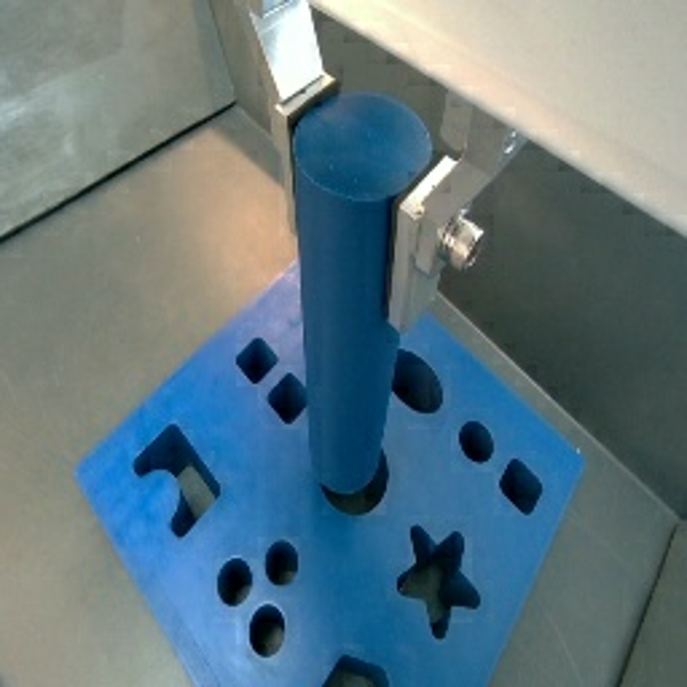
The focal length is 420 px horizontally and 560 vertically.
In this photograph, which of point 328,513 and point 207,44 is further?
point 207,44

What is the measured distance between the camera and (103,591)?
0.263m

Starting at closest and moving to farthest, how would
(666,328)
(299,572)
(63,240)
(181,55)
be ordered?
1. (299,572)
2. (666,328)
3. (63,240)
4. (181,55)

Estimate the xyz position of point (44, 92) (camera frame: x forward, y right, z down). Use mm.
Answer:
(389, -274, -177)

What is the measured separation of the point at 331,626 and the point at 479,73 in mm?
207

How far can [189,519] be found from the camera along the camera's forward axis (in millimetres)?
262

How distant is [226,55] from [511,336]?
0.386 meters

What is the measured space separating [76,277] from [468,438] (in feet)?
1.133

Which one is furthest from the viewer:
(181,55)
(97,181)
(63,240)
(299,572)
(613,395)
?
(181,55)

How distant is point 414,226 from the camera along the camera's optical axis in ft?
0.356

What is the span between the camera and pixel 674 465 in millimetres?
299

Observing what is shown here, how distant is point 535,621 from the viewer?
27.0cm

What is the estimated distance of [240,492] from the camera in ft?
0.812

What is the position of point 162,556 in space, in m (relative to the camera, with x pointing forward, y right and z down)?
(0.228, -0.095, 0.088)

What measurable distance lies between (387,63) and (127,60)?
273 mm

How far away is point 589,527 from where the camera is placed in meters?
0.301

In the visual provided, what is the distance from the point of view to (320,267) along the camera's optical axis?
0.129 meters

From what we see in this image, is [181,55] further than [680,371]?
Yes

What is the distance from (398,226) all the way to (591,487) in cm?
28.8

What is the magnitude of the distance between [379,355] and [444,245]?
0.052 metres

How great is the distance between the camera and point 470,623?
0.223 metres

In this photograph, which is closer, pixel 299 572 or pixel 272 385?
pixel 299 572

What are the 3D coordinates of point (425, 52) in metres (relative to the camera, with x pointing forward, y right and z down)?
(0.085, 0.018, -0.044)
